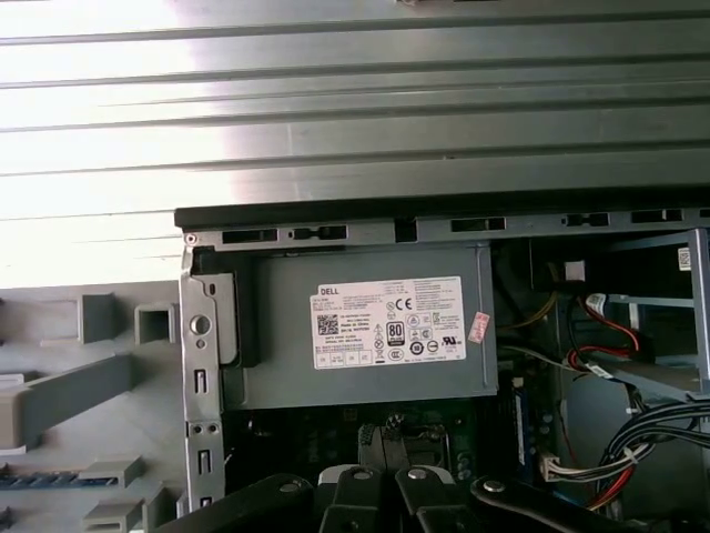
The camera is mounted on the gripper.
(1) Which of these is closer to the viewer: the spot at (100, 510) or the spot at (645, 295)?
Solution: the spot at (645, 295)
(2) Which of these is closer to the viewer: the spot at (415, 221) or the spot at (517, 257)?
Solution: the spot at (415, 221)
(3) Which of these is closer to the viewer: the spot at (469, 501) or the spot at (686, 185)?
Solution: the spot at (469, 501)
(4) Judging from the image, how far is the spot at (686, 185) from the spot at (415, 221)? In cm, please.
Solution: around 13.7 centimetres
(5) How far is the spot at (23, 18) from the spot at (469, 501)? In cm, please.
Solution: around 50.6 centimetres
